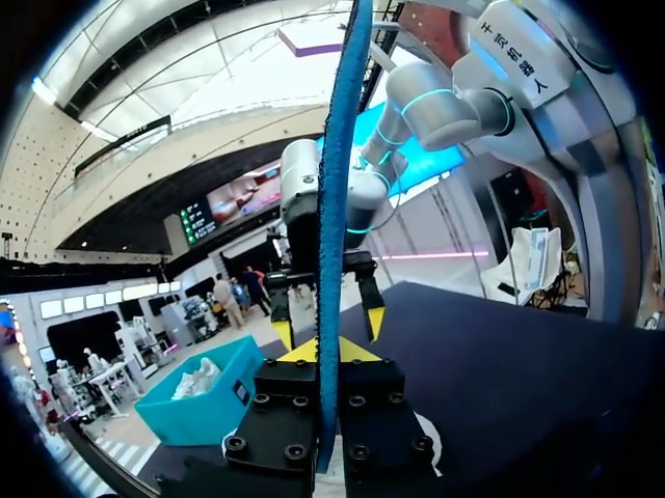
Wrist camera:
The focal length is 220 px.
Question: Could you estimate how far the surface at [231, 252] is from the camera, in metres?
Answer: Roughly 6.380 metres

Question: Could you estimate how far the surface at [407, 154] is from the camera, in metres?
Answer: Roughly 1.283 metres

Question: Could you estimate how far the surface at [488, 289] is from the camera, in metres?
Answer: Roughly 1.149 metres

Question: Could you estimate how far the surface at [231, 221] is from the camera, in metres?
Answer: Roughly 6.197 metres

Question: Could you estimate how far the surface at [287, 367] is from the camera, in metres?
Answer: Roughly 0.077 metres

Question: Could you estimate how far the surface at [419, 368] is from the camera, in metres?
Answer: Roughly 0.364 metres

